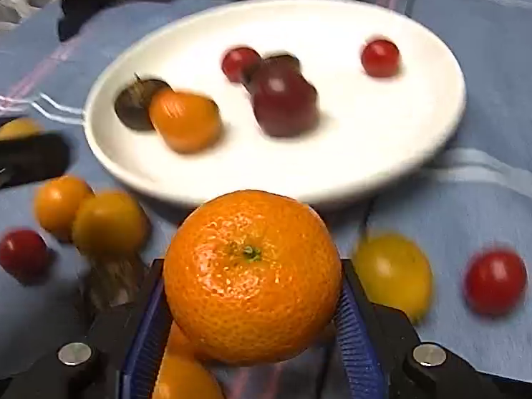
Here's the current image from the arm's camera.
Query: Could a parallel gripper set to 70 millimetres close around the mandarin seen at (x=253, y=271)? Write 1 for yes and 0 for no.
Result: 1
